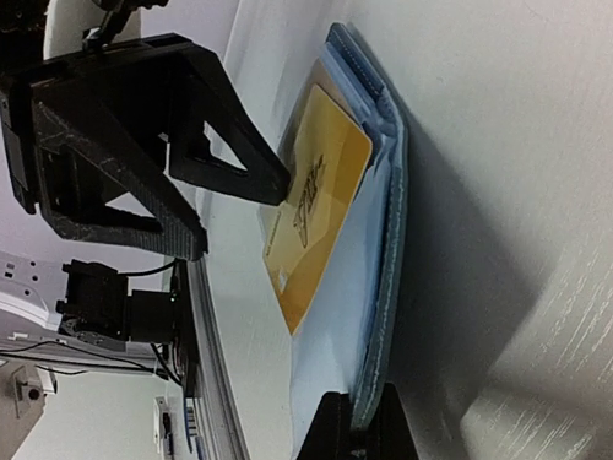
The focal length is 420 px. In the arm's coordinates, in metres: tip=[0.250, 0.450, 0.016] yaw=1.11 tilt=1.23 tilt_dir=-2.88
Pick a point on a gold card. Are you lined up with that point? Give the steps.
Gold card: pixel (331, 150)
Going straight down, the gripper lands at: (419, 399)
Error right in the image ≈ -0.021 m
Error up in the image ≈ 0.078 m
Image right, in the arm's axes = (cos(yaw), sin(yaw)) = (cos(1.11), sin(1.11)) = (0.445, 0.896)
Image up, in the arm's axes = (-sin(yaw), cos(yaw)) = (-0.896, 0.445)
Move = error right · image right + error up · image up = -0.021 · (0.445, 0.896) + 0.078 · (-0.896, 0.445) = (-0.079, 0.016) m
Target = tip + move = (0.250, 0.450) + (-0.079, 0.016) = (0.171, 0.466) m
Length of the move = √((-0.079)² + 0.016²) = 0.081 m
Lined up (within 0.02 m)? 0.081 ≥ 0.02, so no
